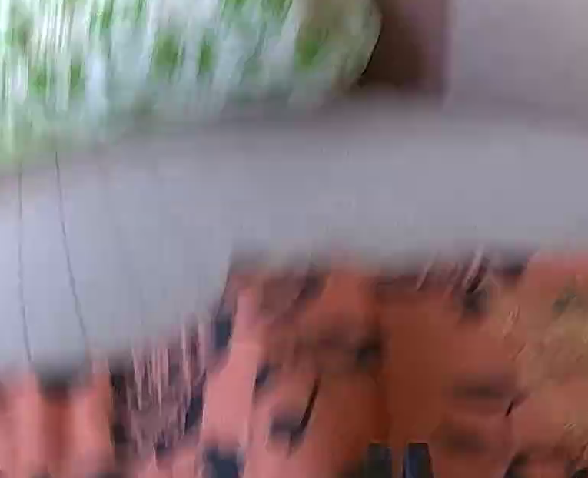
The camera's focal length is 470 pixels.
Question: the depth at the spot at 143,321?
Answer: Approx. 22.2 cm.

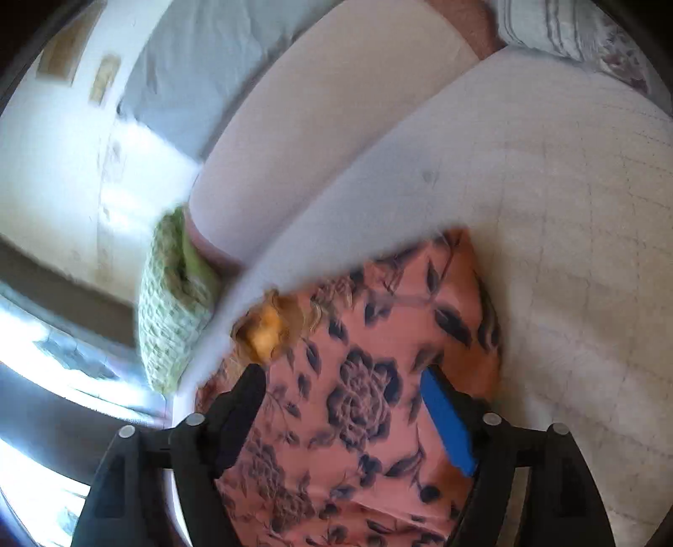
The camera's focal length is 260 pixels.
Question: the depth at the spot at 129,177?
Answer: Approx. 50.6 cm.

